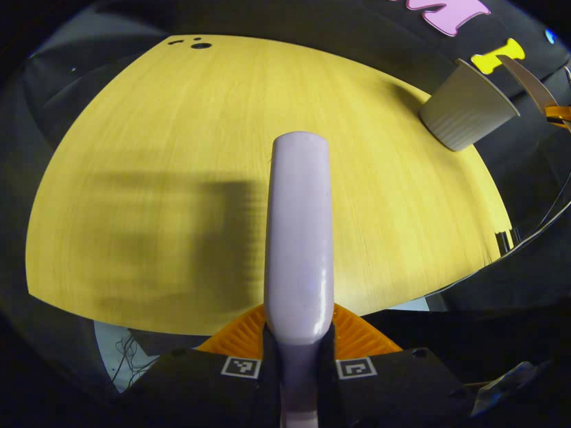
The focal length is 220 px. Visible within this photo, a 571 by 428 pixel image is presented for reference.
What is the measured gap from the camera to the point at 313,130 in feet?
0.971

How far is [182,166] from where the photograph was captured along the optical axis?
217mm

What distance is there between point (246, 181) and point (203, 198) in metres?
0.051

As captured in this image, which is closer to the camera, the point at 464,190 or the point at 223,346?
the point at 223,346

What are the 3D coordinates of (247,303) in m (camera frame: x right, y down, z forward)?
(-0.035, 0.092, 0.182)

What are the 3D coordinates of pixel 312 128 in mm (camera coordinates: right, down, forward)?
(38, -143, 297)

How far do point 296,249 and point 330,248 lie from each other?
1.8 cm

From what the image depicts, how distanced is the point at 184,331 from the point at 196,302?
35 millimetres

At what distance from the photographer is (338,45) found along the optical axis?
42.8 centimetres

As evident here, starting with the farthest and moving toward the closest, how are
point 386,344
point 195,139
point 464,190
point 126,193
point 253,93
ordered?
point 464,190, point 253,93, point 195,139, point 126,193, point 386,344

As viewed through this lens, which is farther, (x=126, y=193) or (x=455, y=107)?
(x=455, y=107)

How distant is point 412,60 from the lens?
43.6 cm

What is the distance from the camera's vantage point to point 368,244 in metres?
0.244

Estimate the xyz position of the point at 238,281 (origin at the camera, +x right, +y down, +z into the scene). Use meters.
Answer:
(-0.043, 0.070, 0.188)

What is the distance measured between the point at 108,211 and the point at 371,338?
9.91 inches

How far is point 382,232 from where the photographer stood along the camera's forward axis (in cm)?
25.7

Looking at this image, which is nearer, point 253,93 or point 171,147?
point 171,147

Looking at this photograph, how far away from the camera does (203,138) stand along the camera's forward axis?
239 millimetres

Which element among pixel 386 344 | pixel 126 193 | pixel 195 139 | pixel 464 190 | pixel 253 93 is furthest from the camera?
pixel 464 190

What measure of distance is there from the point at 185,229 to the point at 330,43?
638 millimetres

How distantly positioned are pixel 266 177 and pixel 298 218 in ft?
0.466

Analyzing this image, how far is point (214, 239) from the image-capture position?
7.79 inches

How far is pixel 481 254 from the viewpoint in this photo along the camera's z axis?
30.9cm
